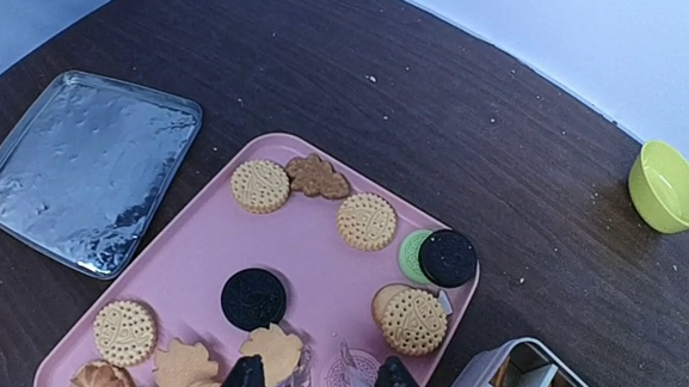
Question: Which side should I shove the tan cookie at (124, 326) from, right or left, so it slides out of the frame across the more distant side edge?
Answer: left

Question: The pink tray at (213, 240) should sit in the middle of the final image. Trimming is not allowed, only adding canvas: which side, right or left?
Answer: left

